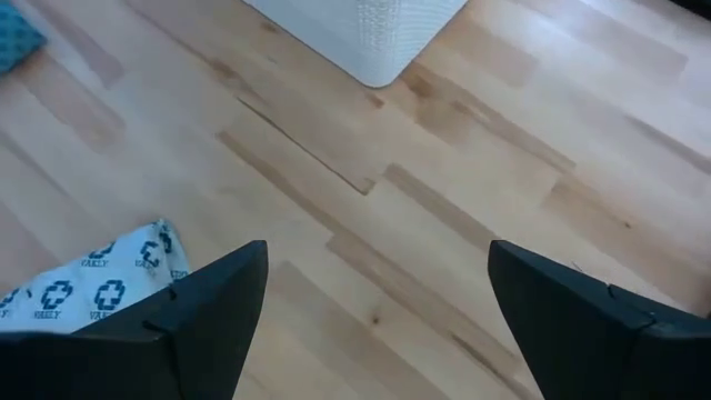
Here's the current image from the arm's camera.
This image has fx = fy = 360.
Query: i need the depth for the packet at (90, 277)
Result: 27.7 centimeters
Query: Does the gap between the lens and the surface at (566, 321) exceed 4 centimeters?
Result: yes
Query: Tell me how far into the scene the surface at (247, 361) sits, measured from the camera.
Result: 29.1 centimeters
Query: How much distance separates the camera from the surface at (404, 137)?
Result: 33.8 centimeters
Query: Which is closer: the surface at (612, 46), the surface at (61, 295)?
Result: the surface at (61, 295)
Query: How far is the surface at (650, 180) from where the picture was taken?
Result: 31.5 centimeters
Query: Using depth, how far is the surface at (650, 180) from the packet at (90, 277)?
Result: 47.3 centimeters
